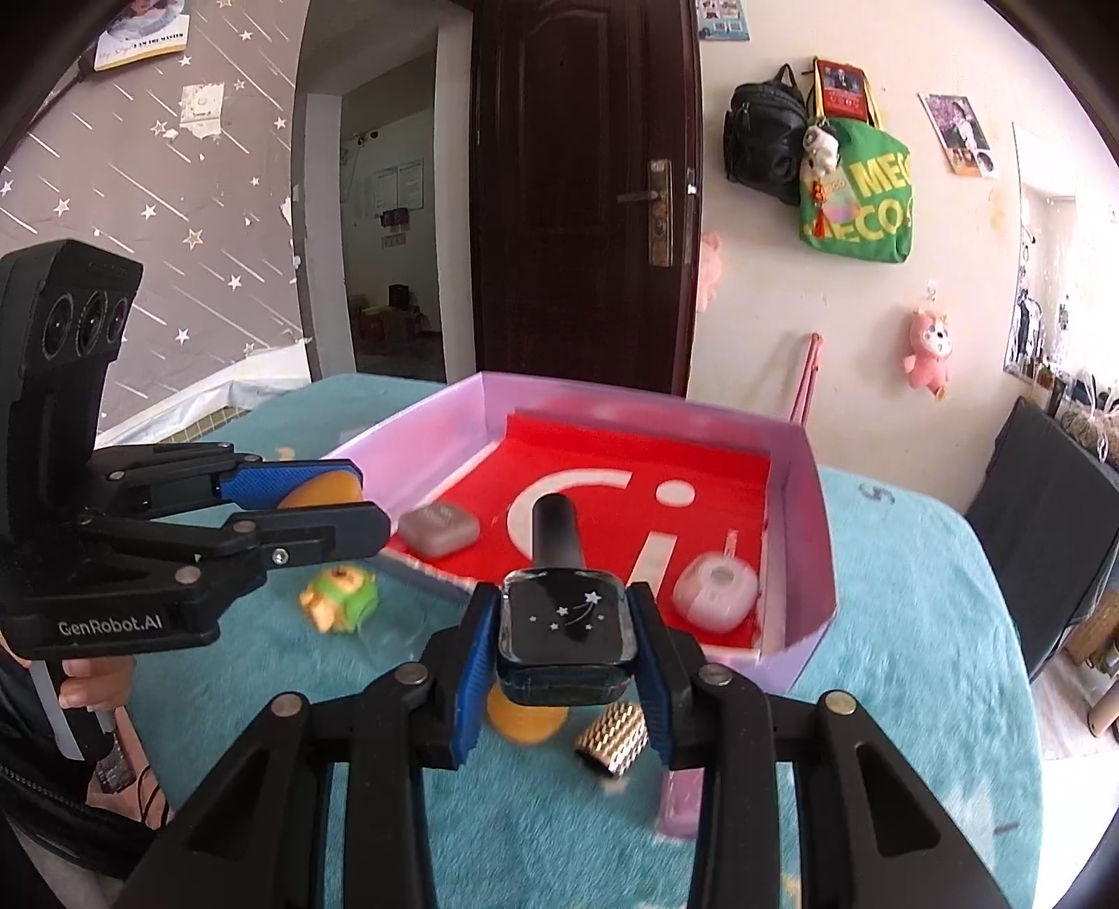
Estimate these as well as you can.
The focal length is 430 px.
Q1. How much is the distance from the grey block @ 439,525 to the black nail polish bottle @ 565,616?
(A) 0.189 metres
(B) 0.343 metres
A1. (A) 0.189 metres

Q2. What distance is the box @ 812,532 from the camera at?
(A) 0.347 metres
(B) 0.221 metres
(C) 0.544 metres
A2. (B) 0.221 metres

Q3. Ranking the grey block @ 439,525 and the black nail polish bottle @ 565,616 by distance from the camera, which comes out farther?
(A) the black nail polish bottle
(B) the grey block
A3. (B) the grey block

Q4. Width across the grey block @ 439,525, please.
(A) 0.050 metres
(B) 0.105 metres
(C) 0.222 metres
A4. (A) 0.050 metres

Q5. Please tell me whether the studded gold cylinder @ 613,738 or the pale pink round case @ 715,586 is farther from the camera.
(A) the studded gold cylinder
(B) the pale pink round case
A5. (B) the pale pink round case

